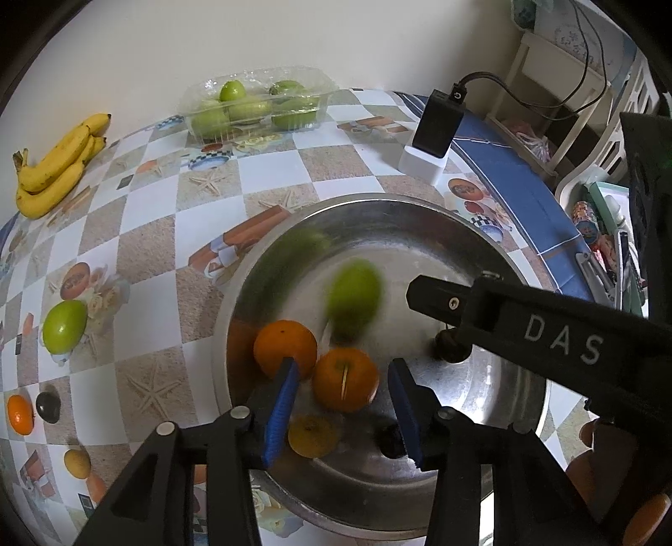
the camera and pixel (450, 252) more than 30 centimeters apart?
no
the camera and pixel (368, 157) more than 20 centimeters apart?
yes
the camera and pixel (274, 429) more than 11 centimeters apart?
no
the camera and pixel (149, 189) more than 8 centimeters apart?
yes
